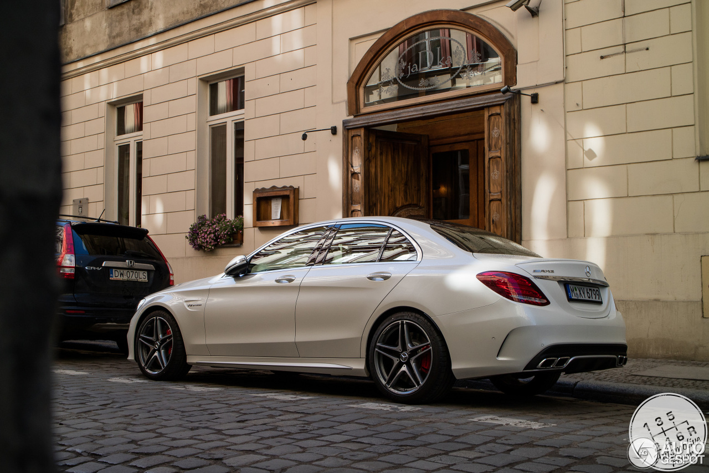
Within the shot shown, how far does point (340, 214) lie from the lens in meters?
11.3

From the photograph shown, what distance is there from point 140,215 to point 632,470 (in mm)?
13524

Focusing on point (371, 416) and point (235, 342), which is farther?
point (235, 342)

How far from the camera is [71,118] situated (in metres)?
16.9

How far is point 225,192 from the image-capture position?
45.0ft

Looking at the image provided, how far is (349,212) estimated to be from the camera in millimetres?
11141

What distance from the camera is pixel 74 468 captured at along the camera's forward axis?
3336 millimetres

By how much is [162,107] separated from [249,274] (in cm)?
912

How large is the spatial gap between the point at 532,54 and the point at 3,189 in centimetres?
929

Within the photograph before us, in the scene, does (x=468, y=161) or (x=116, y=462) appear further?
(x=468, y=161)

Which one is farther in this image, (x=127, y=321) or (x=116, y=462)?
(x=127, y=321)

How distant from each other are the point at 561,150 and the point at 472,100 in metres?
1.53

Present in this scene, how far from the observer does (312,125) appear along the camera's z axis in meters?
11.8

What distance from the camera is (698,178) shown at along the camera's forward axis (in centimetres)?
797

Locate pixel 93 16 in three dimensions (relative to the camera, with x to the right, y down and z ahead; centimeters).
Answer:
(-589, -497, 1603)

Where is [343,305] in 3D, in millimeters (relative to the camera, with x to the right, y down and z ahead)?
(-85, 545, 5586)

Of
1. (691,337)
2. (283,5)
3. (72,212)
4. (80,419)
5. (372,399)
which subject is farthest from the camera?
(72,212)

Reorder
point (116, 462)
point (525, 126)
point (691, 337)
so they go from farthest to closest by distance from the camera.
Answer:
point (525, 126), point (691, 337), point (116, 462)

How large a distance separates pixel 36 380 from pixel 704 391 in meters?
5.68

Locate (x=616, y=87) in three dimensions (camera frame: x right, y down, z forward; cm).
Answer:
(320, -182, 867)

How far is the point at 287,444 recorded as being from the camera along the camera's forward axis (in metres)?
3.76

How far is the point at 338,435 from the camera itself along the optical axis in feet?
13.1

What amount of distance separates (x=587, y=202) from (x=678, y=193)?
1080mm
